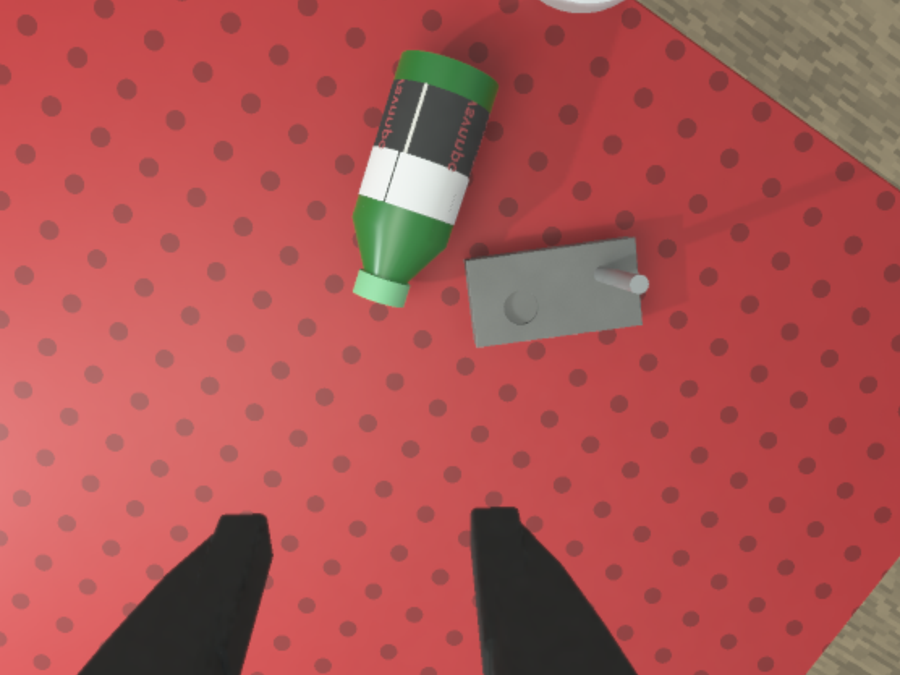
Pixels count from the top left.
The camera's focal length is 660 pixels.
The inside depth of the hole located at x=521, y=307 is 0.3 centimeters.
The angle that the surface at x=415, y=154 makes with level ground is 8 degrees.
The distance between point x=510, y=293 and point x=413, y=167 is 9.6 centimeters.
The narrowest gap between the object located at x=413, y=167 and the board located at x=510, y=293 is 1.5 centimeters.
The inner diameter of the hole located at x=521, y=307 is 2.0 centimeters.
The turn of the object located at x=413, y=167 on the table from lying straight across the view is 72 degrees.
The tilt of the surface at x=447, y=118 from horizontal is 13 degrees.
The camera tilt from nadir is 11 degrees.
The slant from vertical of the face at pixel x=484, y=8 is 90 degrees.
